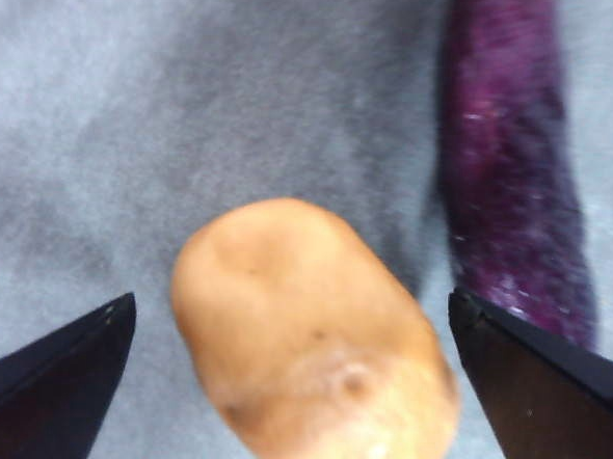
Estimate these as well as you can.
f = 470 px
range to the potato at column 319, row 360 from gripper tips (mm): 27
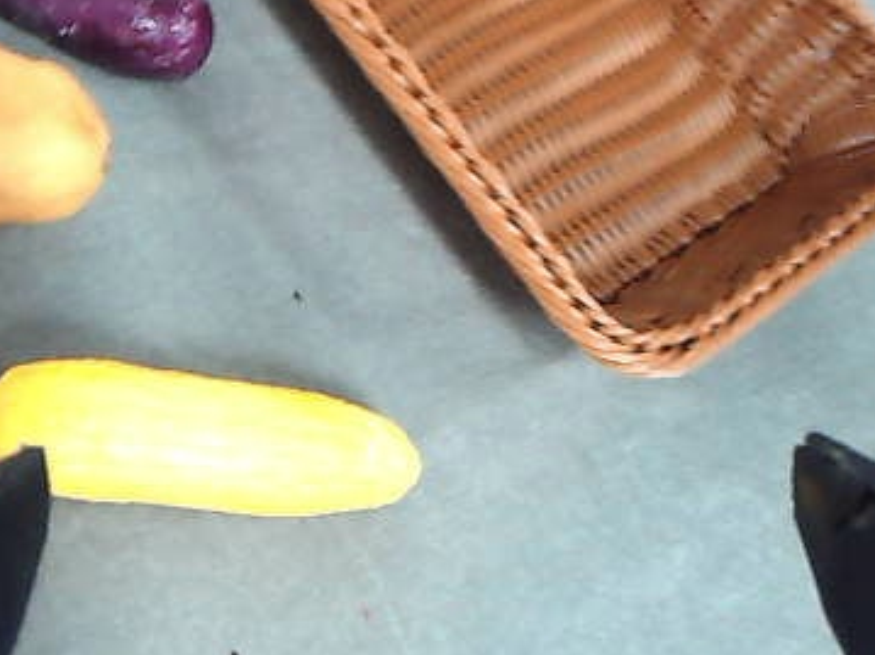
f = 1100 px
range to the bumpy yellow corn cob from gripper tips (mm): 205
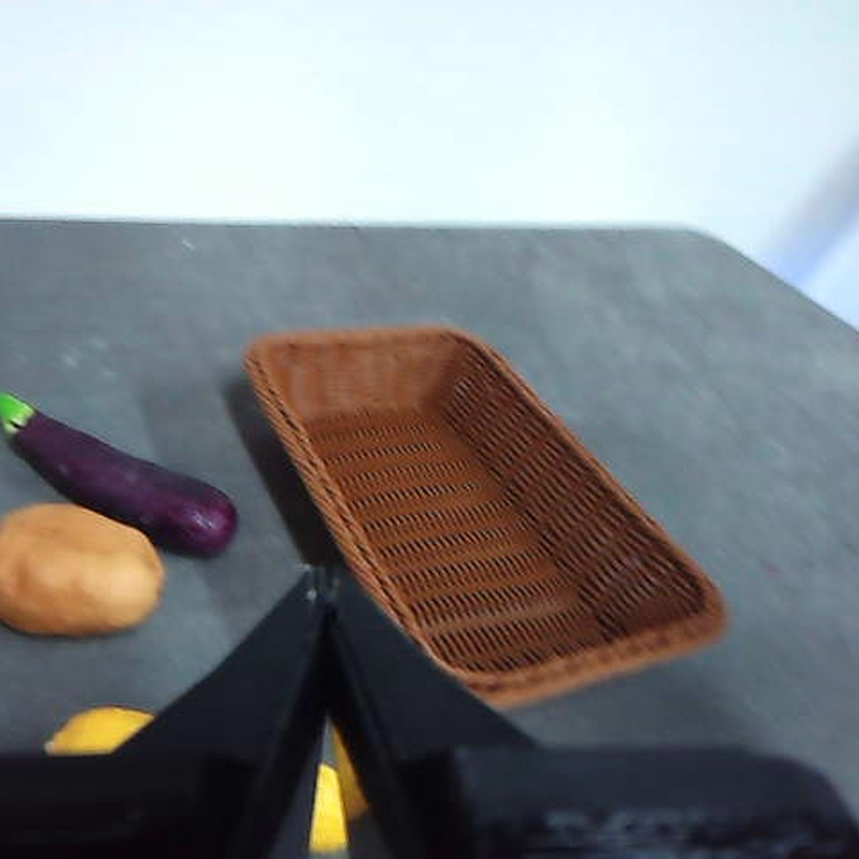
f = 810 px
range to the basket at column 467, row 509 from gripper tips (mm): 418
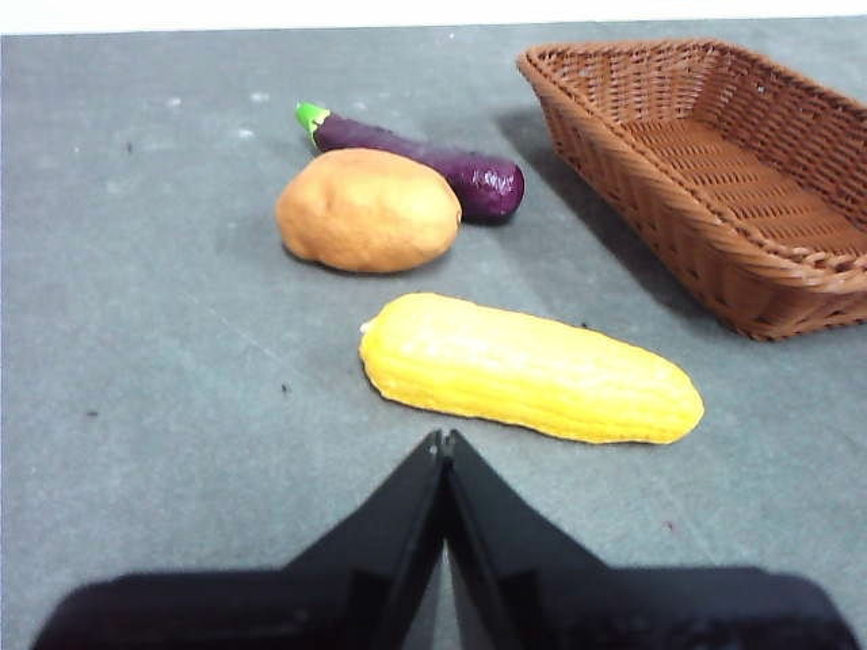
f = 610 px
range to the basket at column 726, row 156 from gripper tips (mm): 405
